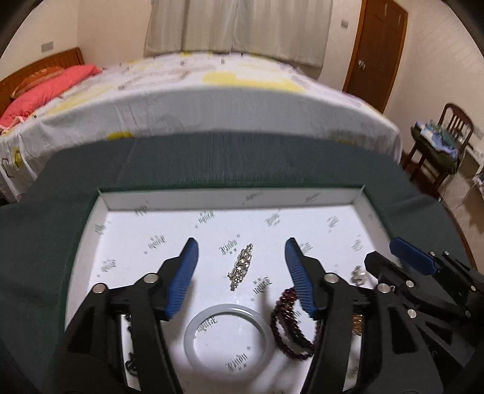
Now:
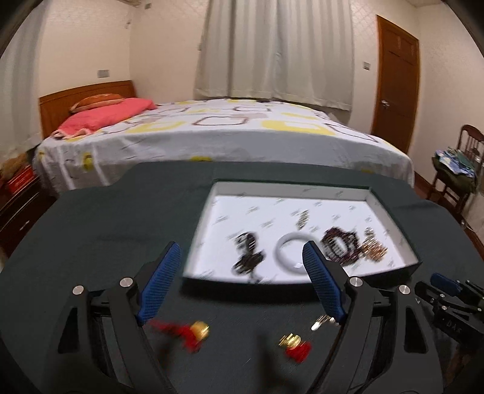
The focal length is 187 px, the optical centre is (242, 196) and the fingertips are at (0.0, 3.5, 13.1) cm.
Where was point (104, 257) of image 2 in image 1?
out of view
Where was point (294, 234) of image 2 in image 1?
[223, 308]
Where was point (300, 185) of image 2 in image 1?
[243, 190]
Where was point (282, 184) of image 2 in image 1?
[210, 189]
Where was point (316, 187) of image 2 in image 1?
[272, 191]
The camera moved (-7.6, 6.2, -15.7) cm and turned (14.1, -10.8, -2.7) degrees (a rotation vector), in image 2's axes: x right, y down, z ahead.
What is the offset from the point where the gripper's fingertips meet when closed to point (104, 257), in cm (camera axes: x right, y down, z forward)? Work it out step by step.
Same point in image 1: out of view, so can't triangulate
Estimated depth: about 21.3 cm
Right of the camera: about -20.7 cm
Down from the camera: about 9.3 cm
From the fingertips = (right, down, depth) - fingertips = (-20.7, 9.3, 21.3) - (0.0, 3.5, 13.1) = (-20.7, 5.8, 8.2) cm
Between the fingers? no
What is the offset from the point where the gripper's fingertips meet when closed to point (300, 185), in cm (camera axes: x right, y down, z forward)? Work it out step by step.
Same point in image 1: (243, 190)
Lens distortion: small
Corrected for the turn = (243, 190) rotated by (-14.1, 10.8, 2.7) degrees = (278, 238)
Disparity in y = 238 - 185 = 53 px
Pixels from centre = 238 - 196 = 42 px
Depth = (focal length * move down - pixels from centre * move ahead) / disparity = (187 * 6.2 - 42 * (-15.7)) / 53 = (1159.4 - (-659.4)) / 53 = 1818.8 / 53 = 34.3 cm
Right of the camera: about 11.1 cm
Down from the camera: about -1.9 cm
From the fingertips = (right, down, depth) - fingertips = (11.1, -1.9, 34.3) - (0.0, 3.5, 13.1) = (11.1, -5.4, 21.2) cm
Between the fingers? no
